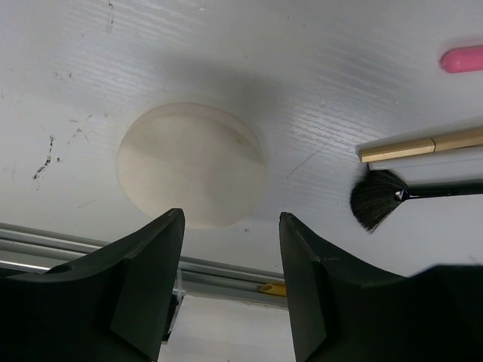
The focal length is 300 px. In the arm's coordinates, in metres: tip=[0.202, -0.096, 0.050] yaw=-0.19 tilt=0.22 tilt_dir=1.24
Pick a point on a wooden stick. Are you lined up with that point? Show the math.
Wooden stick: pixel (423, 145)
Spot straight below the gripper: (229, 178)
Offset right in the image ≈ 0.109 m
Offset up in the image ≈ 0.020 m
Image right, in the arm's axes = (cos(yaw), sin(yaw)) = (cos(-0.19), sin(-0.19)) = (0.982, -0.189)
Image up, in the arm's axes = (-sin(yaw), cos(yaw)) = (0.189, 0.982)
Move = offset right × image right + offset up × image up = 0.109 × (0.982, -0.189) + 0.020 × (0.189, 0.982) = (0.111, -0.001) m
New position = tip + move = (0.202, -0.096) + (0.111, -0.001) = (0.313, -0.097) m
Distance to move = √(0.111² + (-0.001)²) = 0.111 m
Lined up (within 0.02 m)? 0.111 ≥ 0.02, so no
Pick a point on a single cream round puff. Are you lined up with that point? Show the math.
Single cream round puff: pixel (192, 162)
Spot straight below the gripper: (229, 178)
Offset right in the image ≈ -0.021 m
Offset up in the image ≈ 0.011 m
Image right, in the arm's axes = (cos(yaw), sin(yaw)) = (cos(-0.19), sin(-0.19)) = (0.982, -0.189)
Image up, in the arm's axes = (-sin(yaw), cos(yaw)) = (0.189, 0.982)
Move = offset right × image right + offset up × image up = -0.021 × (0.982, -0.189) + 0.011 × (0.189, 0.982) = (-0.019, 0.015) m
New position = tip + move = (0.202, -0.096) + (-0.019, 0.015) = (0.183, -0.081) m
Distance to move = √((-0.019)² + 0.015²) = 0.024 m
Lined up (within 0.02 m)? 0.024 ≥ 0.02, so no
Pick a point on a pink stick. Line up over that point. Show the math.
Pink stick: pixel (461, 58)
Spot straight below the gripper: (229, 178)
Offset right in the image ≈ 0.109 m
Offset up in the image ≈ 0.067 m
Image right, in the arm's axes = (cos(yaw), sin(yaw)) = (cos(-0.19), sin(-0.19)) = (0.982, -0.189)
Image up, in the arm's axes = (-sin(yaw), cos(yaw)) = (0.189, 0.982)
Move = offset right × image right + offset up × image up = 0.109 × (0.982, -0.189) + 0.067 × (0.189, 0.982) = (0.120, 0.045) m
New position = tip + move = (0.202, -0.096) + (0.120, 0.045) = (0.322, -0.051) m
Distance to move = √(0.120² + 0.045²) = 0.128 m
Lined up before moving (within 0.02 m)? 0.128 ≥ 0.02, so no
